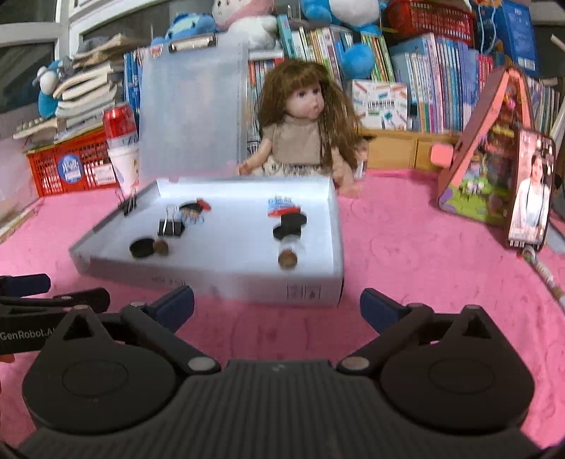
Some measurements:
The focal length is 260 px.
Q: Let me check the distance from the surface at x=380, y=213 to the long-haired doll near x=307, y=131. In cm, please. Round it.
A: 18 cm
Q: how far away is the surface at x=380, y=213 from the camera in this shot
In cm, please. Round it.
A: 36 cm
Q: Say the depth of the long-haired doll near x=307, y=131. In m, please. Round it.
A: 0.41 m
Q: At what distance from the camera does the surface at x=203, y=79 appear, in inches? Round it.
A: 17 in
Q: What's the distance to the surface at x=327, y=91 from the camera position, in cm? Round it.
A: 39 cm
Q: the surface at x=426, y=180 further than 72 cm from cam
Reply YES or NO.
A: NO
